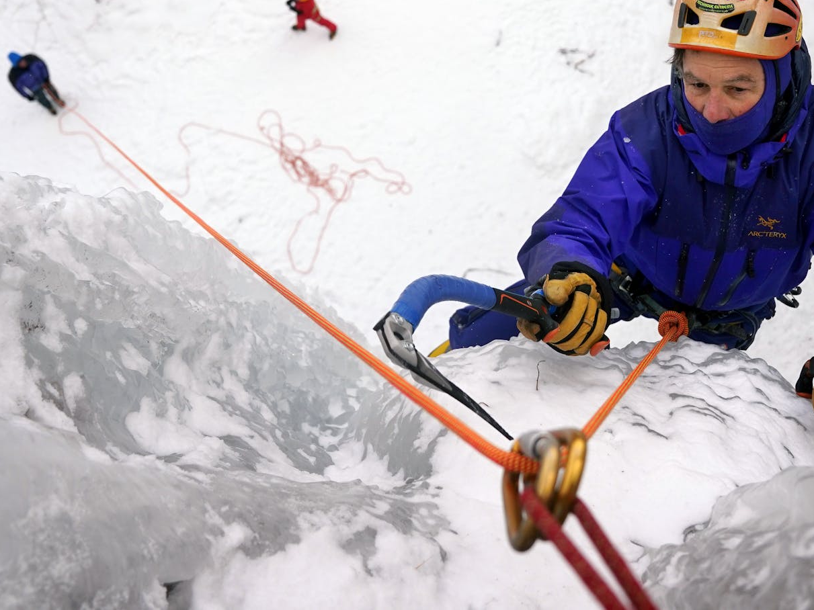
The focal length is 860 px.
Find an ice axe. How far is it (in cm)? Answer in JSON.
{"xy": [438, 293], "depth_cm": 122.6}
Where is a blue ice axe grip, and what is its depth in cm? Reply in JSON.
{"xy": [470, 295], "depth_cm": 126.2}
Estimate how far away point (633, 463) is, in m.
1.23
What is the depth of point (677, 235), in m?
1.57
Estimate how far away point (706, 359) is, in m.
1.51
